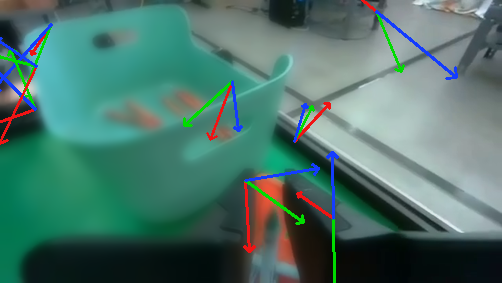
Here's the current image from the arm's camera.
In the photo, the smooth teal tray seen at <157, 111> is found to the left of the gripper.
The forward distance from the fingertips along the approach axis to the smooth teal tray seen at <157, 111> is 10 inches.
